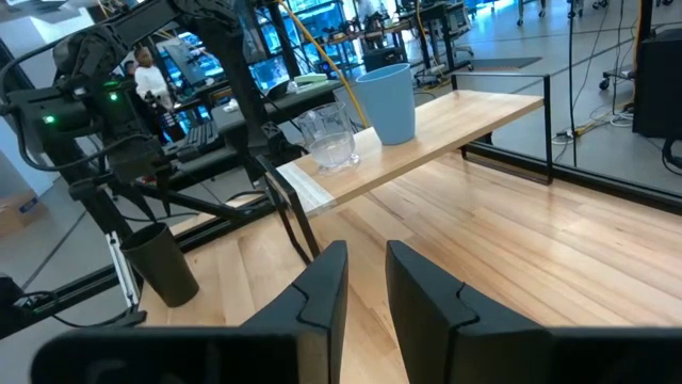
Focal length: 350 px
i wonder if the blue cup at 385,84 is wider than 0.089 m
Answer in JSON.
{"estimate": false}
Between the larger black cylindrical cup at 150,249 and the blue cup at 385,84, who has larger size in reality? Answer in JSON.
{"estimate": "larger black cylindrical cup"}
